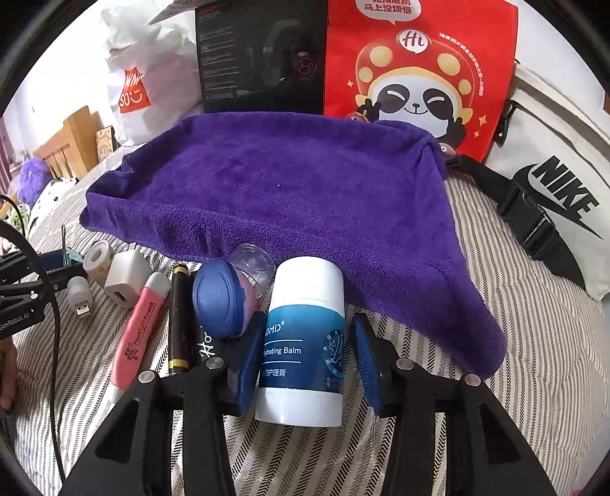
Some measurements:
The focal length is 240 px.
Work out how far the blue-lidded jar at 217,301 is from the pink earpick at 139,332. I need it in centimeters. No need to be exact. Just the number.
6
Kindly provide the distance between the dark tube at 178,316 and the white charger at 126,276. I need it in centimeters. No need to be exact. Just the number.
5
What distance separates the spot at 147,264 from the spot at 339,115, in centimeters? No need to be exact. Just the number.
27
